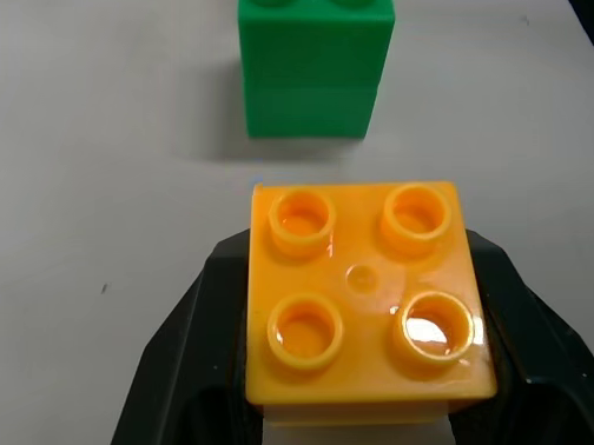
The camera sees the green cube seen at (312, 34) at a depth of 9.2 centimeters.
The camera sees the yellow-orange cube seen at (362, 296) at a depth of 6.8 centimeters.
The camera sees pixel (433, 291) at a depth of 6.6 centimeters.
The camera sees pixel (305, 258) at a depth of 7.0 centimeters.
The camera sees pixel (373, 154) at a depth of 11.8 centimeters.
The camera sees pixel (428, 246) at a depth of 6.9 centimeters.
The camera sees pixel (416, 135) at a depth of 12.1 centimeters.
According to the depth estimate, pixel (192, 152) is 11.6 centimeters from the camera.
